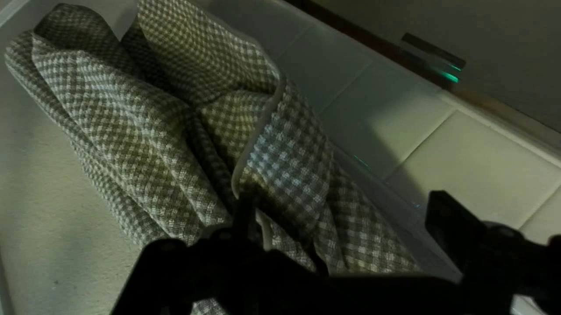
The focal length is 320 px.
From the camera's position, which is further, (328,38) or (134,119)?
(328,38)

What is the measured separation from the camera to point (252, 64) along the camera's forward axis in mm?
264

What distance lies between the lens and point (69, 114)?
0.286 meters

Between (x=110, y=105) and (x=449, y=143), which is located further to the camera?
(x=449, y=143)

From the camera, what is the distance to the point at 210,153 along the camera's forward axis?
0.819 feet

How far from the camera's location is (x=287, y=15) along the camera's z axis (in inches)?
17.71

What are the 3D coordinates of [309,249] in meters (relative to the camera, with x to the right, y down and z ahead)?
(0.017, 0.058, 0.207)

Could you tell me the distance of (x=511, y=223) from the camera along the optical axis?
0.897 feet

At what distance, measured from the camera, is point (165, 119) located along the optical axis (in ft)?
0.784

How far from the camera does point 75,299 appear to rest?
39.9 centimetres

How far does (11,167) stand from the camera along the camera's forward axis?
0.526 metres

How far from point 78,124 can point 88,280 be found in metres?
0.229

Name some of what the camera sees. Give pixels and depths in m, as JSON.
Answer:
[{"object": "cloth", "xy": [118, 131], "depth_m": 0.269}]

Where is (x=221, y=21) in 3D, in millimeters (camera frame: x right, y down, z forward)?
(-53, -120, 279)

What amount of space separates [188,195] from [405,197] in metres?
0.206

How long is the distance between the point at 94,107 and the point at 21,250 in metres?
0.319

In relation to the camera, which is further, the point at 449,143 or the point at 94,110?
the point at 449,143

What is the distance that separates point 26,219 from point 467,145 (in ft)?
1.922
